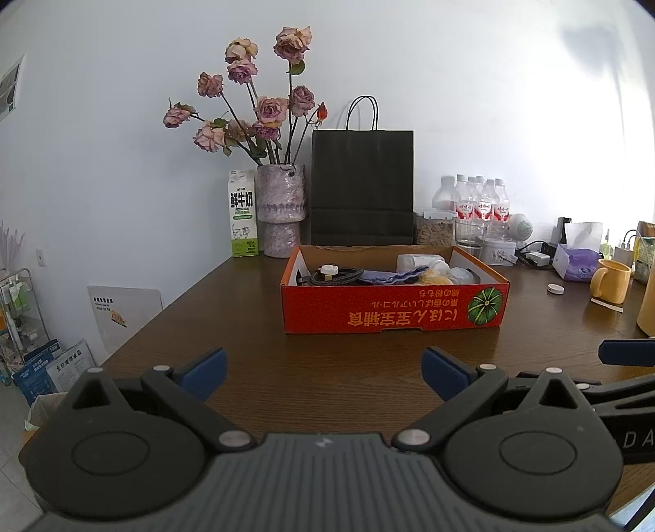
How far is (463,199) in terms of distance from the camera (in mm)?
766

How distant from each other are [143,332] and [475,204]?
0.826 metres

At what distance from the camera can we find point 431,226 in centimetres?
72.5

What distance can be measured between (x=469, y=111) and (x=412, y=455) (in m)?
0.925

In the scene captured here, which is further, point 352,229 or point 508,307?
point 352,229

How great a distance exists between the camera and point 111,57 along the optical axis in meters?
0.718

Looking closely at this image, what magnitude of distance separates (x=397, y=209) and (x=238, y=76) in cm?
47.8

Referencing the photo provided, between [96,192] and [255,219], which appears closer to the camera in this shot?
[255,219]

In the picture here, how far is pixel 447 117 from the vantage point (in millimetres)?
732

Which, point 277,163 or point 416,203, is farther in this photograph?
point 416,203

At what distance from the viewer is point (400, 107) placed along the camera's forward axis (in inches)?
29.04

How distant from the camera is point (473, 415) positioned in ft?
0.219

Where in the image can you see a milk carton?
(242,212)

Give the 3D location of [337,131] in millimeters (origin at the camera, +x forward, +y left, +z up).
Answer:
(695, -30, 351)

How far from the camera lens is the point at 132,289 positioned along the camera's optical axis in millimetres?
991

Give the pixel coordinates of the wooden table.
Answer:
(245,327)

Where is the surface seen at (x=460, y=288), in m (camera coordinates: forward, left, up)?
(0.383, -0.182, -0.020)

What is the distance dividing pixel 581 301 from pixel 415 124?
2.026ft

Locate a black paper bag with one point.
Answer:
(363, 188)

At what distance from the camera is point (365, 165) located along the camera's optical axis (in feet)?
2.308
